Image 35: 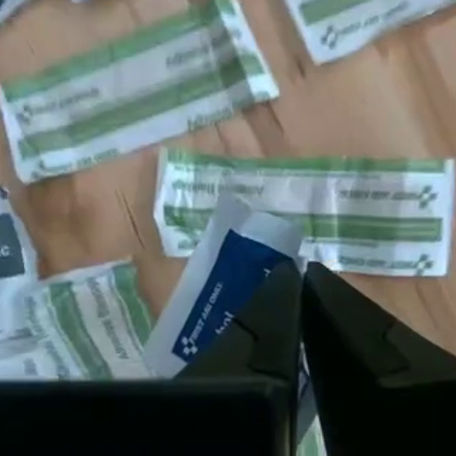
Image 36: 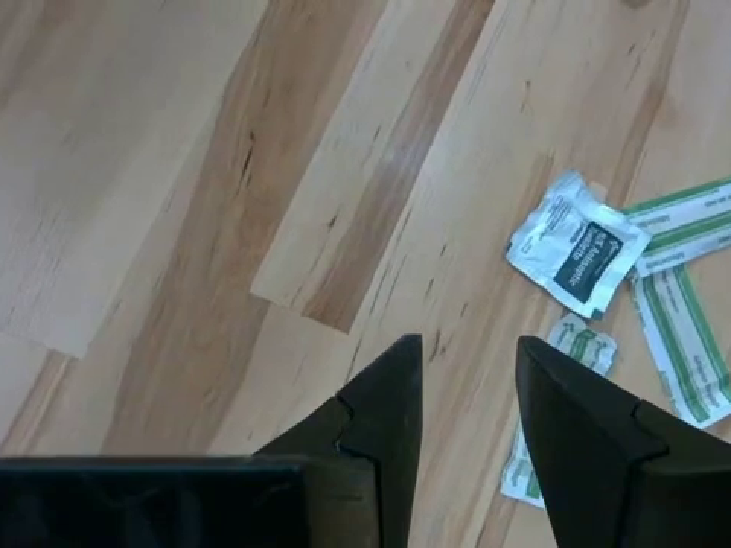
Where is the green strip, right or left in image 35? left
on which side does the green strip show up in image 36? right
